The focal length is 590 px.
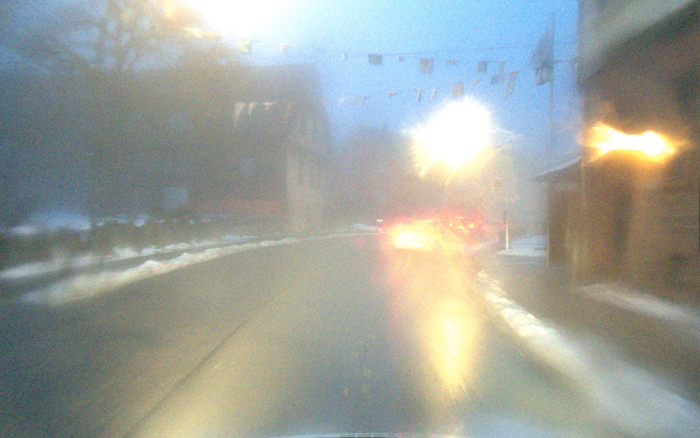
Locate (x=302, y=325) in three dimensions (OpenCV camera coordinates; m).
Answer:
(-0.72, 1.42, 8.01)

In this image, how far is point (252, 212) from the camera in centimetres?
3260

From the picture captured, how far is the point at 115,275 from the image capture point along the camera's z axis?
36.5 ft

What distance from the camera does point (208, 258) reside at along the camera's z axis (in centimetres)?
1594

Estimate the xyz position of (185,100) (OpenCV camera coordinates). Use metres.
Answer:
(-6.15, -3.94, 21.23)

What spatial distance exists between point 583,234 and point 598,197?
1.07 metres

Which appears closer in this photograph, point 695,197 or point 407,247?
point 695,197

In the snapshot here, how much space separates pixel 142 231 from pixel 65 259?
13.6 ft

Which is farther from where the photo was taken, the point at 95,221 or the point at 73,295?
the point at 95,221

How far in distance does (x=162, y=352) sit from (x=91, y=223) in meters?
10.3

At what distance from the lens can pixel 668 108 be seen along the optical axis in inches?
433

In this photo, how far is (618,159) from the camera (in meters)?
13.5

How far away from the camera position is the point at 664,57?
35.7ft

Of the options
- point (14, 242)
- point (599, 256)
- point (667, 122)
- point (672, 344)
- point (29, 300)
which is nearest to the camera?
point (672, 344)

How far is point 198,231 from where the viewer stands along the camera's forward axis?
69.3 ft

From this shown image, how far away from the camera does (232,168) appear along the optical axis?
108ft

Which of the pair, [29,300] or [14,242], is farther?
[14,242]

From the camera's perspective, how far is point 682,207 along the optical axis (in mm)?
10210

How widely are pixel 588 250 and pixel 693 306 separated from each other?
5.00m

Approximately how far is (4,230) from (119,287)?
9.93 ft

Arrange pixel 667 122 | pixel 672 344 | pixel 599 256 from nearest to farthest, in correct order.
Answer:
pixel 672 344 < pixel 667 122 < pixel 599 256

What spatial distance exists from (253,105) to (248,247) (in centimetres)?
460

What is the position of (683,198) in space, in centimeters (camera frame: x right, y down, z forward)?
(566, -29, 1019)
